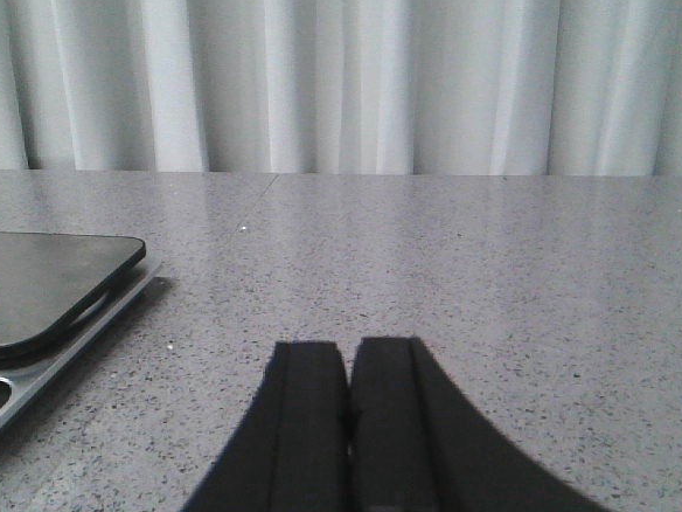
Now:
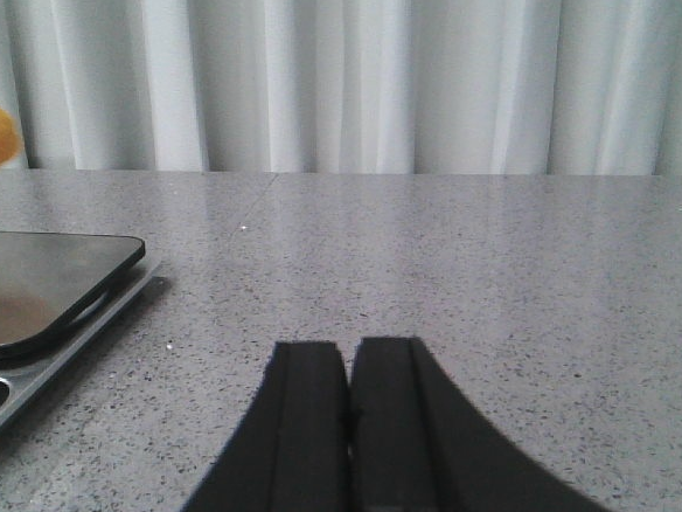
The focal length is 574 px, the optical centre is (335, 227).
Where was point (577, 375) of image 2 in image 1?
[576, 376]
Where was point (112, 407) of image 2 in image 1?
[114, 407]
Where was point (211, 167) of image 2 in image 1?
[211, 168]
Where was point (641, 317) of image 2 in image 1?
[640, 317]
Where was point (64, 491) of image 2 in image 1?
[66, 490]
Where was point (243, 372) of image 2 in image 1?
[244, 372]
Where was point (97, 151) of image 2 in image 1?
[97, 152]
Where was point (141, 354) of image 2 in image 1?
[142, 355]
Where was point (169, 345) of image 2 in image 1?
[170, 345]
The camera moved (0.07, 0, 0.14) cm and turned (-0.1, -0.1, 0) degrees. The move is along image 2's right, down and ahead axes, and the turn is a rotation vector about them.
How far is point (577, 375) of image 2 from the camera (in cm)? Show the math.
In image 1: (576, 376)
Lens distortion: small
With the camera's turn undone = (576, 376) rotated by (0.1, 0.1, 0) degrees = (577, 375)
Shift in x = 577 - 577 = 0 px, too small to triangulate
Estimated depth: about 30.6 cm
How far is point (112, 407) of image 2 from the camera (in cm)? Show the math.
In image 1: (114, 407)
Lens distortion: small
With the camera's turn undone = (114, 407) rotated by (0.1, 0.1, 0) degrees = (115, 406)
Shift in x = 115 - 112 = 3 px, too small to triangulate
Estimated depth: about 28.7 cm
